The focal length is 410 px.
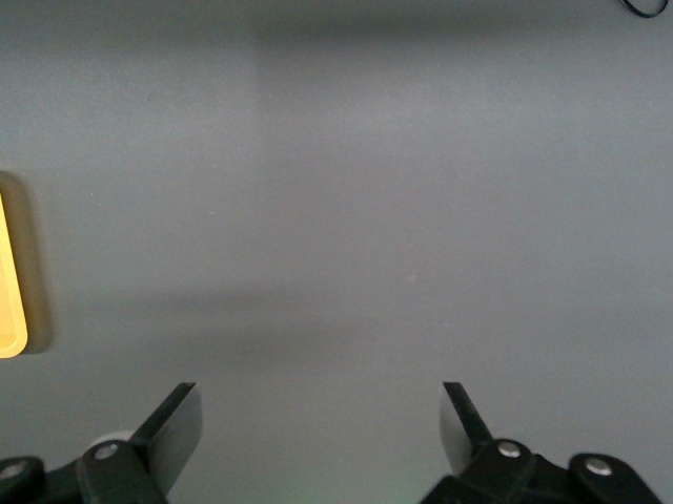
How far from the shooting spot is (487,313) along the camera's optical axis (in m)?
0.59

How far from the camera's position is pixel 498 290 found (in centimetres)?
58.0

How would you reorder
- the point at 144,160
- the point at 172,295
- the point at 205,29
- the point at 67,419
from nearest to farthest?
1. the point at 205,29
2. the point at 144,160
3. the point at 172,295
4. the point at 67,419

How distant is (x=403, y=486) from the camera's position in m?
0.65

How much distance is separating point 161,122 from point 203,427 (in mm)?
454

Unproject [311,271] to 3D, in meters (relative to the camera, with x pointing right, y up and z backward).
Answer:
(-0.039, -0.025, -0.575)

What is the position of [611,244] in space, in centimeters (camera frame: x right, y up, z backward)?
(38.2, 1.3, -56.6)

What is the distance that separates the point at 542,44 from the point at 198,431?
0.58 metres

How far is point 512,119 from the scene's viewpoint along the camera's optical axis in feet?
1.75

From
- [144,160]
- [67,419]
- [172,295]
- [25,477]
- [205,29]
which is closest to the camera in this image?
[25,477]

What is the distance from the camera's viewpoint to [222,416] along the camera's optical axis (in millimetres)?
623

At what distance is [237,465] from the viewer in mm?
640

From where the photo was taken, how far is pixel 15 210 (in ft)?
1.83

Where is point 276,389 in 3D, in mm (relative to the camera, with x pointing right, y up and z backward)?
(-95, -205, -613)

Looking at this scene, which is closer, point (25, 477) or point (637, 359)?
point (25, 477)

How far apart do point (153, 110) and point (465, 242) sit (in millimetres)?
456

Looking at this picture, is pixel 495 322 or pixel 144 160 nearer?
pixel 144 160

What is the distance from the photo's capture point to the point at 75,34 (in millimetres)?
513

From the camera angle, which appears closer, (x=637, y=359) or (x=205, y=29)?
(x=205, y=29)

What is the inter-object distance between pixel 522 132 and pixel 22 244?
70.5cm

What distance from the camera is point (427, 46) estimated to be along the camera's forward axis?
0.52m

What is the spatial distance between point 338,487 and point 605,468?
2.120 feet
